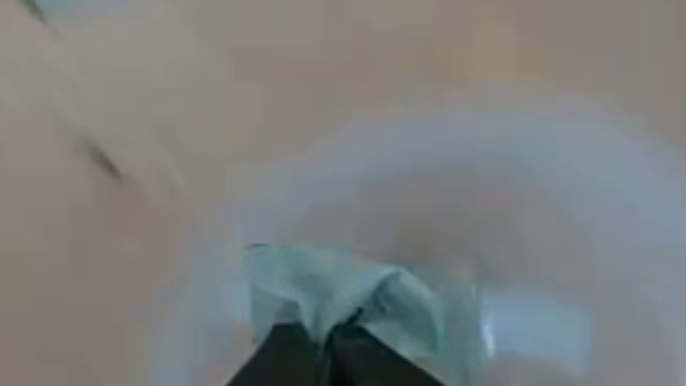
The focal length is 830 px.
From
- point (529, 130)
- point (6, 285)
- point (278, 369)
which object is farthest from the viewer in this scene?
point (529, 130)

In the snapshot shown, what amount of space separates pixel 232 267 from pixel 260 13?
5.8cm

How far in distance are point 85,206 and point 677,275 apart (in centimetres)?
14.0

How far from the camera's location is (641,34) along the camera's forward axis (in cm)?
20.1

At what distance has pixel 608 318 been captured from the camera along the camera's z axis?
0.666 ft

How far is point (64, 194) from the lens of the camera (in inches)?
7.02

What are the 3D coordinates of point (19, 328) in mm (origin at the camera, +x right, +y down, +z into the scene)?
(-74, 31, 178)

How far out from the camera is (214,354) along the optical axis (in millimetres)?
186

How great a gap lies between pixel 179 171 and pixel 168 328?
36 millimetres

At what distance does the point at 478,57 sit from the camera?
194mm

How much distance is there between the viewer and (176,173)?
183 mm

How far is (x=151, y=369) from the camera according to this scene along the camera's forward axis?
7.23 inches

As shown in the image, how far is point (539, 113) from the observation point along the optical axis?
0.647ft

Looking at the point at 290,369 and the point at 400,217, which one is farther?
the point at 400,217

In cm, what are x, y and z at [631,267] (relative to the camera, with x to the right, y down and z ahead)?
(6.7, 1.8, 20.3)

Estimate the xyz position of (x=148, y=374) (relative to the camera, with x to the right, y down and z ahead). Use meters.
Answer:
(-0.045, 0.042, 0.184)

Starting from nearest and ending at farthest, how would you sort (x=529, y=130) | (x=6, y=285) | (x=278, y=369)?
(x=278, y=369) → (x=6, y=285) → (x=529, y=130)

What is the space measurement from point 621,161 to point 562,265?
2.8 centimetres

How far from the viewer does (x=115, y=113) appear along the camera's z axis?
179mm

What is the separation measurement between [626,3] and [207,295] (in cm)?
11.7

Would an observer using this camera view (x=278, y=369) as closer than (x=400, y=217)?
Yes

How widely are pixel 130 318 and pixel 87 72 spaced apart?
0.056m

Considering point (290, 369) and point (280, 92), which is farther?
point (280, 92)
